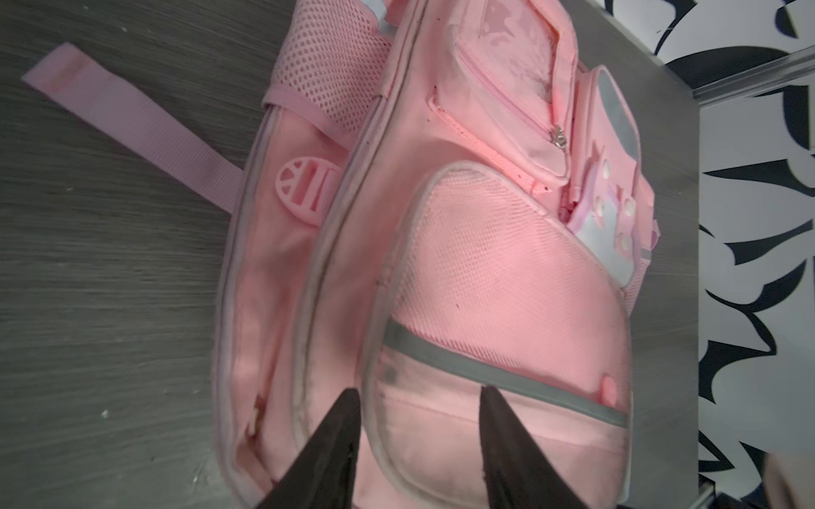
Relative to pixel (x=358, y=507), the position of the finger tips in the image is higher.
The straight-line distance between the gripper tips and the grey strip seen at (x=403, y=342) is 0.025 m.
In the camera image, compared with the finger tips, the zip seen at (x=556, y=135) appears higher.
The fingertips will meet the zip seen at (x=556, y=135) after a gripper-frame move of 0.096 m right, 0.064 m up and 0.138 m forward.
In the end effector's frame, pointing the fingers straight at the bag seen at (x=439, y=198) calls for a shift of 0.013 m right and 0.047 m up.
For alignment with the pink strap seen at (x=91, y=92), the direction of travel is left.
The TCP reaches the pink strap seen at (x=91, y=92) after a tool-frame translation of 0.164 m left, 0.087 m up and 0.103 m forward.
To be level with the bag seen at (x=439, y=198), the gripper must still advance 0.065 m.
